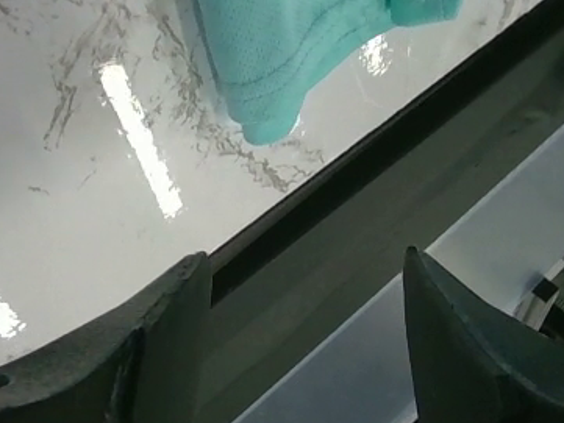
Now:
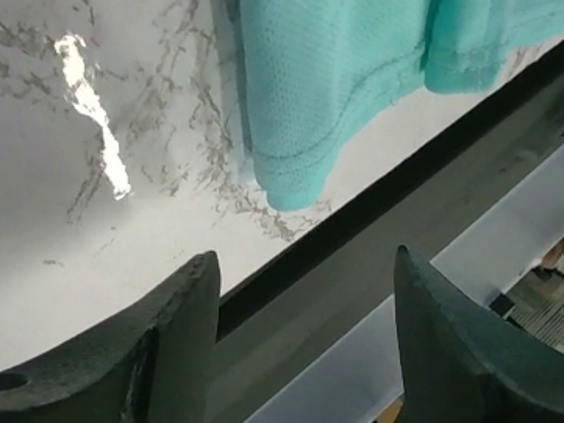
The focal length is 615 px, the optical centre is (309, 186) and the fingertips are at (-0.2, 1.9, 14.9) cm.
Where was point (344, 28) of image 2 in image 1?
out of view
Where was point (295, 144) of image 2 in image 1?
[253, 69]
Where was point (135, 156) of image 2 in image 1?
[103, 84]
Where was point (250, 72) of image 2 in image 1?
out of view
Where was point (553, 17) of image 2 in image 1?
out of view
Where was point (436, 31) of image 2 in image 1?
out of view
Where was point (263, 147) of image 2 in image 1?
[225, 75]
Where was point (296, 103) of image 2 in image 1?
[246, 25]
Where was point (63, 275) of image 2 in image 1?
[50, 204]
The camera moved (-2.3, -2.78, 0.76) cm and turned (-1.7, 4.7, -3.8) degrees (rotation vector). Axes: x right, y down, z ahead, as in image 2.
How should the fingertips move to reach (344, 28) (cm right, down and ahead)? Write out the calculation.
In image 1: out of view, so can't triangulate
Depth by eye: about 15.7 cm
Right of the camera = (x - centre x) * depth / focal length = (344 - 309) * 15.7 / 615 = 0.9 cm
Down from the camera = (y - centre y) * depth / focal length = (28 - 186) * 15.7 / 615 = -4.0 cm
Offset = (right, down, depth) - fingertips = (0.9, -4.0, 15.7) - (-0.2, 1.9, 14.9) = (1.1, -5.9, 0.8) cm
Between the fingers? no
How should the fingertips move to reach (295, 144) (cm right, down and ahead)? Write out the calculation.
In image 1: (253, 69)
Lens distortion: small
Corrected for the turn = (253, 69) rotated by (1.7, -4.7, 3.8) degrees = (210, 43)
Parallax in y = 43 - 144 = -101 px
Pixels from centre = 43 - 186 = -143 px
Depth = (focal length * move down - pixels from centre * move ahead) / parallax = (615 * (-2.78) - (-143) * 0.76) / (-101) = (-1709.7 - (-108.68)) / (-101) = -1601.02 / (-101) = 15.9 cm
Right of the camera = (x - centre x) * depth / focal length = (295 - 309) * 15.9 / 615 = -0.4 cm
Down from the camera = (y - centre y) * depth / focal length = (144 - 186) * 15.9 / 615 = -1.1 cm
Offset = (right, down, depth) - fingertips = (-0.4, -1.1, 15.9) - (-0.2, 1.9, 14.9) = (-0.2, -3.0, 1.0) cm
Between the fingers? no
